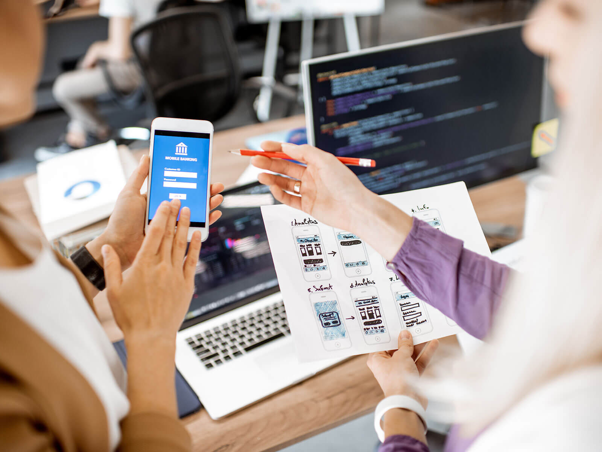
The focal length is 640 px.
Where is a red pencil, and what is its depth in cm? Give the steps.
Position in the image: (289, 157)
Edges: (230, 151), (376, 163)
Apparent size = √((376 - 230)² + (163 - 151)²) = 146 px
Real size ≈ 17.9 cm
Depth = focal length × real size / apparent size = 640 × 17.9 / 146 = 78.5 cm
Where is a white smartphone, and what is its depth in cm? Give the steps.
Position in the image: (180, 169)
Edges: (177, 119), (189, 239)
Apparent size = √((189 - 177)² + (239 - 119)²) = 121 px
Real size ≈ 15.1 cm
Depth = focal length × real size / apparent size = 640 × 15.1 / 121 = 79.9 cm
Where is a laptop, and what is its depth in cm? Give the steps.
Position in the image: (239, 315)
Edges: (239, 408), (240, 186)
Apparent size = √((240 - 239)² + (408 - 186)²) = 222 px
Real size ≈ 31.5 cm
Depth = focal length × real size / apparent size = 640 × 31.5 / 222 = 90.8 cm
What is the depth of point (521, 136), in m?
1.059
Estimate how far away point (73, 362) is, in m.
0.537
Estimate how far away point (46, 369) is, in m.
0.523
